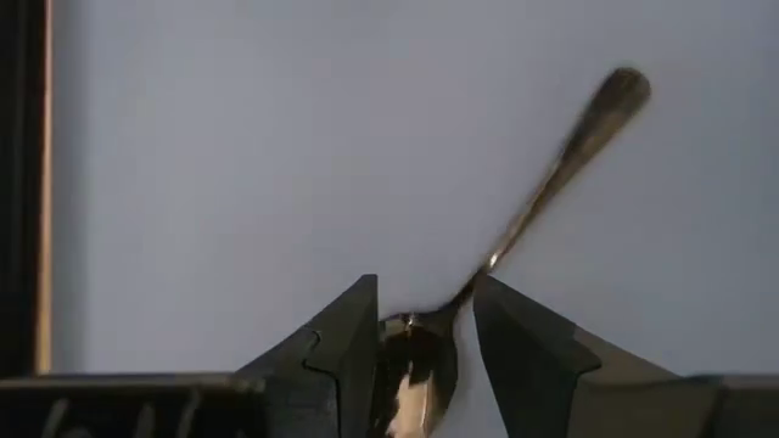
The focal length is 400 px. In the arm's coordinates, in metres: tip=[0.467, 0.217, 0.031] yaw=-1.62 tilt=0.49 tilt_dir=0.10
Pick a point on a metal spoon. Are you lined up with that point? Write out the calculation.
Metal spoon: at (418, 351)
Going straight down, the gripper lands at: (428, 289)
Error right in the image: about -0.004 m
Error up in the image: about -0.021 m
Image right, in the arm's axes = (cos(yaw), sin(yaw)) = (cos(-1.62), sin(-1.62)) = (-0.049, -0.999)
Image up, in the arm's axes = (-sin(yaw), cos(yaw)) = (0.999, -0.049)
Move = error right * image right + error up * image up = -0.004 * (-0.049, -0.999) + (-0.021) * (0.999, -0.049) = (-0.021, 0.005) m
Goal = tip + move = (0.467, 0.217) + (-0.021, 0.005) = (0.446, 0.222) m
Length of the move = sqrt((-0.021)^2 + 0.005^2) = 0.022 m
Lined up (within 0.02 m)? 0.022 >= 0.02, so no
